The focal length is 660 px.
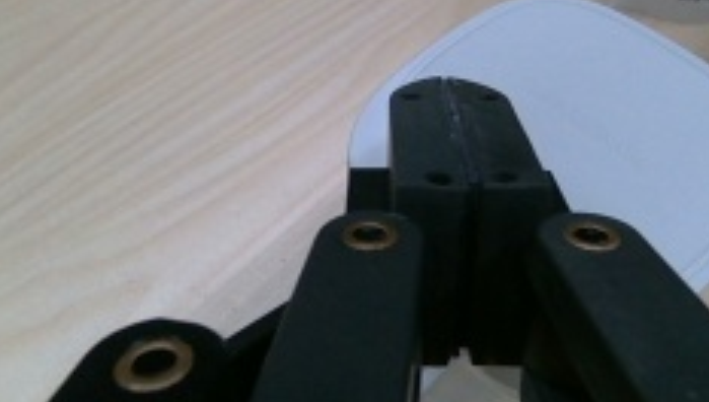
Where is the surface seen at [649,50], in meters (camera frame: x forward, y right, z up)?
(0.130, 0.061, 0.031)

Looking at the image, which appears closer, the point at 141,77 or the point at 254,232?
the point at 254,232

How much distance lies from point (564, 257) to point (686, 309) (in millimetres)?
13

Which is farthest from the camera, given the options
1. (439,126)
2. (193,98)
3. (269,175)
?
(193,98)

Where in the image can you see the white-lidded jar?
[634,123]

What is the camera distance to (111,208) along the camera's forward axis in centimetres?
25.6

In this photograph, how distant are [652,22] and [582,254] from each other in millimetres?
297

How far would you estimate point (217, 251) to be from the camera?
0.246 meters

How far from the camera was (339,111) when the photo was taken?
0.285 m

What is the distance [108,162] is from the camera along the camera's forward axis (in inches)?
10.52

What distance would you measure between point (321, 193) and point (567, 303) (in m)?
0.197

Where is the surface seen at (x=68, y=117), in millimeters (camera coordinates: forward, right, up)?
(279, -118, 35)

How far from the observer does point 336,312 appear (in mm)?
65

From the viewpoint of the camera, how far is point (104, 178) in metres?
0.263

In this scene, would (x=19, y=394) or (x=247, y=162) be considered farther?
(x=247, y=162)

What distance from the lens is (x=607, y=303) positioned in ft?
0.210

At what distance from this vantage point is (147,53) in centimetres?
30.1
